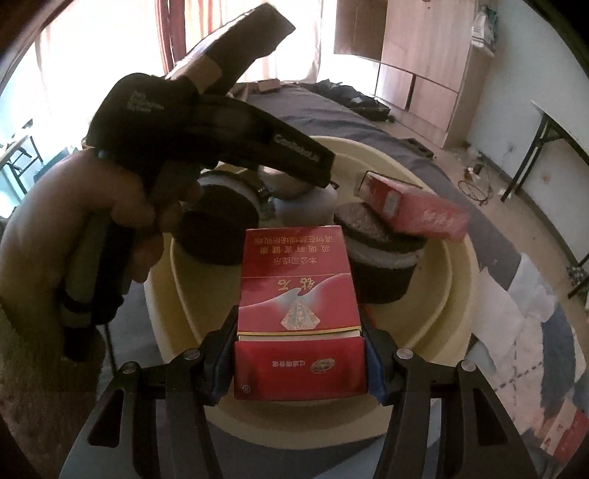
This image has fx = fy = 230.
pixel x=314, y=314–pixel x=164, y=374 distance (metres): 0.066
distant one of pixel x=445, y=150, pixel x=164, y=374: pixel x=445, y=150
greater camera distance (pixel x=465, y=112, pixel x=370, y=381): pixel x=465, y=112
